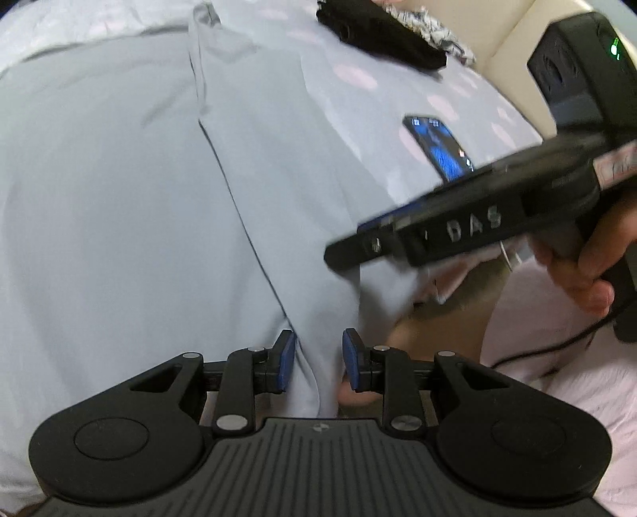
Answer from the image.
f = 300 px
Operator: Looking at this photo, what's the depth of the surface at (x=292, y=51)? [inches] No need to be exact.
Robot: 14
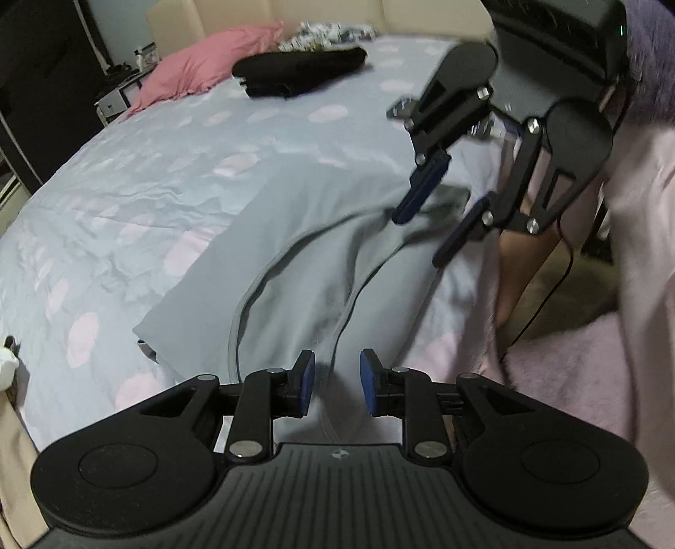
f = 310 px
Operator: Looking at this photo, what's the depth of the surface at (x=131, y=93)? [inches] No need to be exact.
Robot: 51
